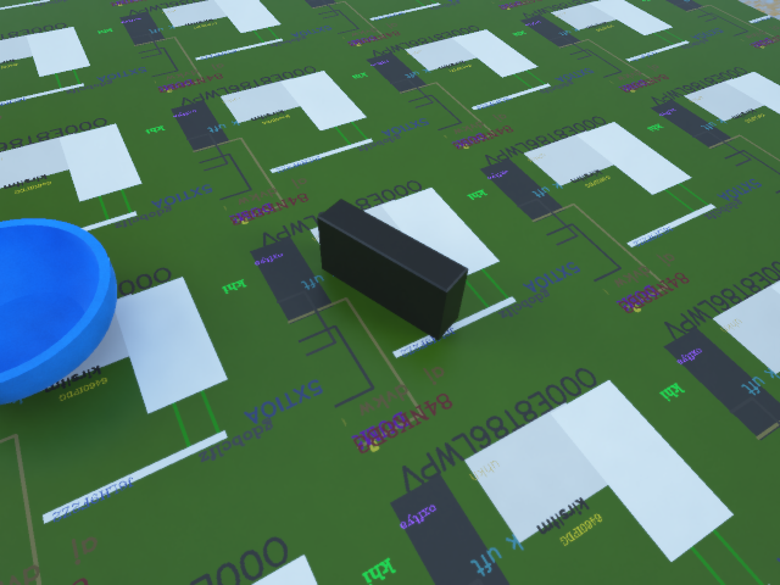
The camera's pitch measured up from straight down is 39°.
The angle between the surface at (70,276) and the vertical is 46°.
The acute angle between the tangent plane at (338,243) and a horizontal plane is 90°.
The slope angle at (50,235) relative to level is 85°.
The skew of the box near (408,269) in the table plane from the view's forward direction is 55°.
